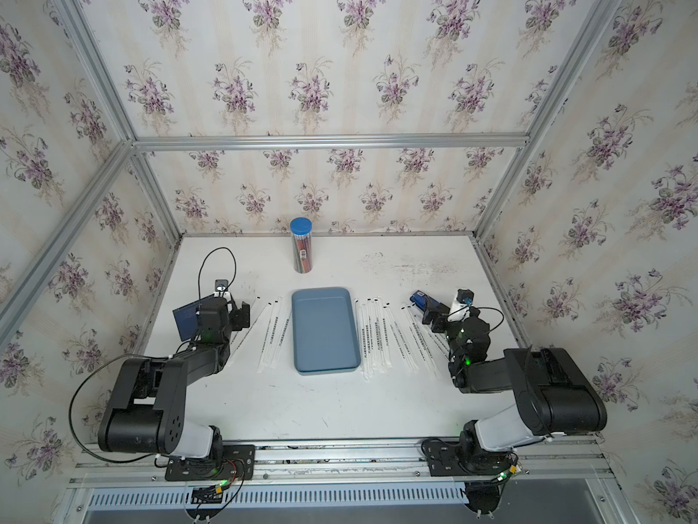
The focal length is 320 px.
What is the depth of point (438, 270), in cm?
113.0
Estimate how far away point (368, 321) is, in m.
0.994
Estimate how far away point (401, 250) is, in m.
1.212
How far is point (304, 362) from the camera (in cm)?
91.2
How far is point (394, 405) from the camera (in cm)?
84.5
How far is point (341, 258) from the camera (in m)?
1.159
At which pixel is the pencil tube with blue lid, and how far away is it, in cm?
(301, 228), 97.8 cm
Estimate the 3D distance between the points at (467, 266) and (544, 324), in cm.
29.7
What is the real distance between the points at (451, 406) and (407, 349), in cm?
18.1
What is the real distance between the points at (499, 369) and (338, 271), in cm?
61.3
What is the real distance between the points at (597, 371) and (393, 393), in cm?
49.9
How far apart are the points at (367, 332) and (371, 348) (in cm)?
5.1
